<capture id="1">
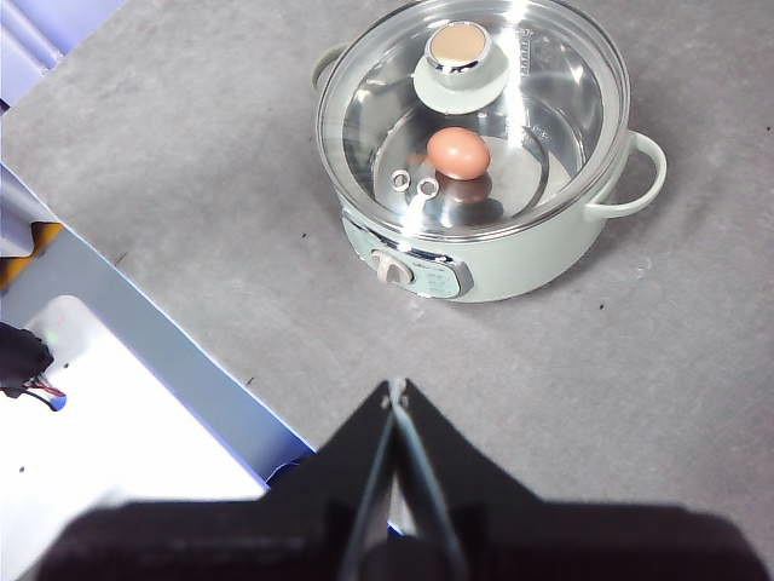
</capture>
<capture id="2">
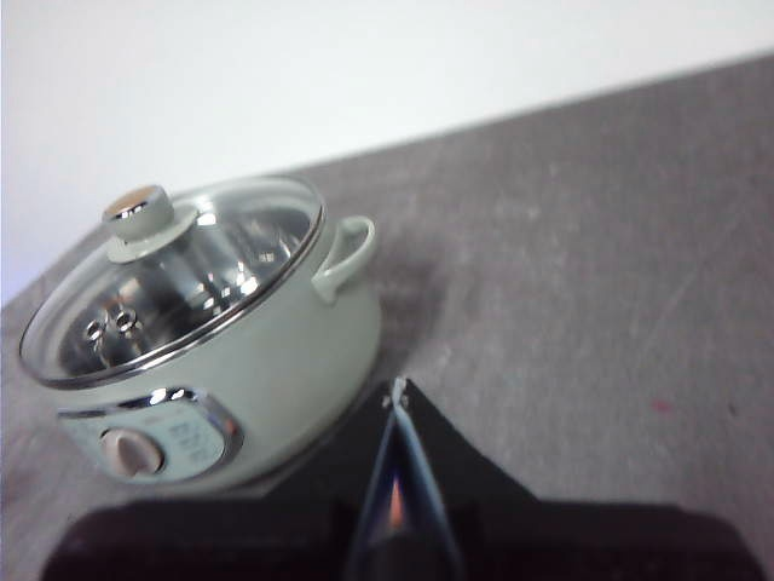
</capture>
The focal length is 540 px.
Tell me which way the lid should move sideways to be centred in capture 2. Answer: right
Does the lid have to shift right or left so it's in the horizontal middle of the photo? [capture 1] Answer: left
